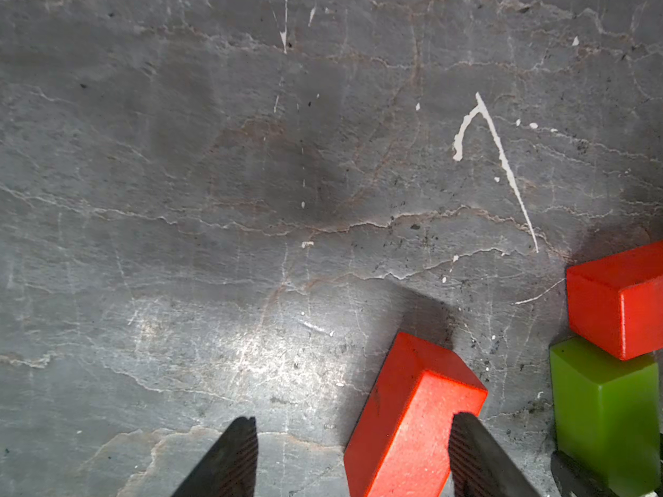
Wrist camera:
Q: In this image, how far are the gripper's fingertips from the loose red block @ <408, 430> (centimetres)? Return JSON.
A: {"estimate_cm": 4.0}
